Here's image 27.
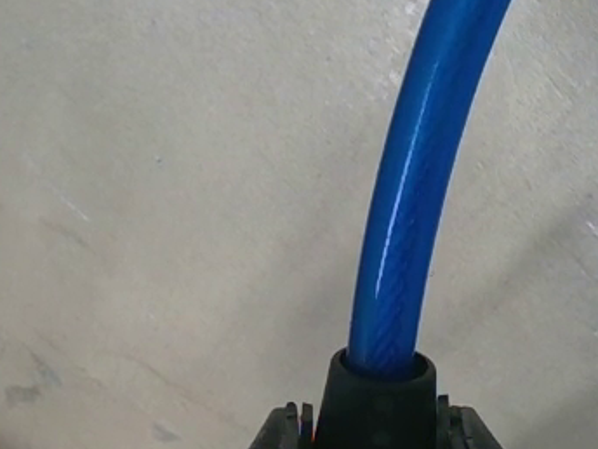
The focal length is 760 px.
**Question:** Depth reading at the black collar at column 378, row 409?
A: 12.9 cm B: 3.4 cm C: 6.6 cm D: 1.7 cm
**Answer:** A

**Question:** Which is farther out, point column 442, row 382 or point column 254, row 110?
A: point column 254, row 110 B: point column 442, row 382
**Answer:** B

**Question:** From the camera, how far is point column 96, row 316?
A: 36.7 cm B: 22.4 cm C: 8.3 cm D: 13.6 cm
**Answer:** A

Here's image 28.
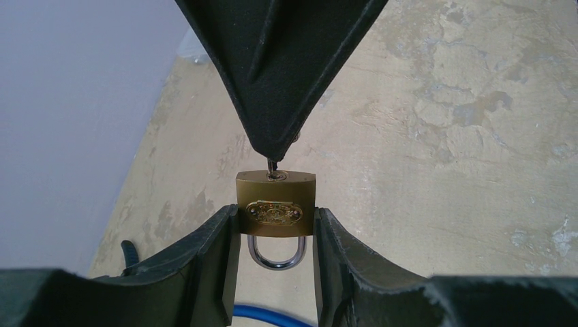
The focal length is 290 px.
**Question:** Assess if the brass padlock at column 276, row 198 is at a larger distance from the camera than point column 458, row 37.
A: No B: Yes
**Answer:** A

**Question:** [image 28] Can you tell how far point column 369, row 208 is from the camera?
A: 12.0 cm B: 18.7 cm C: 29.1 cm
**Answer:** C

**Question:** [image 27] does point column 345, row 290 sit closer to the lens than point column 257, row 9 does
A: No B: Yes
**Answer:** A

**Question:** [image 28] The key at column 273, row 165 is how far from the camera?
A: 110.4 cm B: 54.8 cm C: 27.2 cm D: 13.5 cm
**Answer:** D

